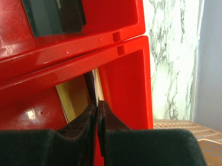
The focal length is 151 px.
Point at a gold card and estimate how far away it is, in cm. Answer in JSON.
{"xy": [74, 97], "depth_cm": 17.1}
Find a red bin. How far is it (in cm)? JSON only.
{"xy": [127, 79], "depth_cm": 15.7}
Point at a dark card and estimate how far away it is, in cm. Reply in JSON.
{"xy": [54, 15], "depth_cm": 14.8}
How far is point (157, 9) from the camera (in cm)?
25.5
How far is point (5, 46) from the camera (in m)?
0.131
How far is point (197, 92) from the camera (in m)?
0.441
